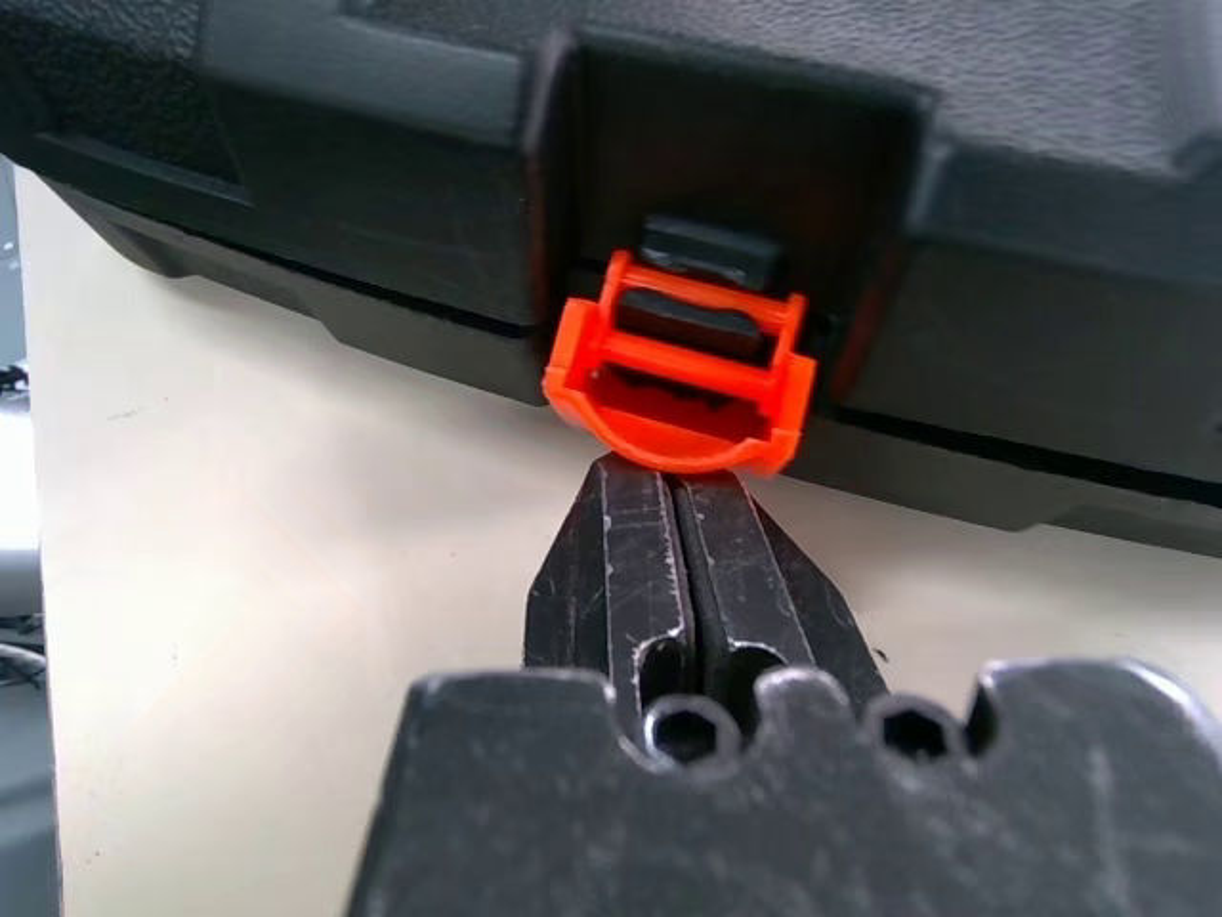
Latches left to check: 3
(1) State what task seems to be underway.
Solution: The gripper seems to be working the latch on a black case, either opening or closing it.
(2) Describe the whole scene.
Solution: A dark metal gripper with its jaws together reaches up from the bottom of the view and meets an orange-red latch. The latch is on the front of a black textured plastic case, which sits on a pale surface. Some grey and metallic items are partly visible past the left edge of the surface.
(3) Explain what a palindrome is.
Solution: A palindrome is a word or phrase that reads the same forwards and backwards.
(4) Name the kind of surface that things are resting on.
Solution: A pale, flat tabletop
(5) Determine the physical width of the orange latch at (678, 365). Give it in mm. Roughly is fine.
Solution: about 27 millimetres
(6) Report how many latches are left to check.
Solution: 3 latches
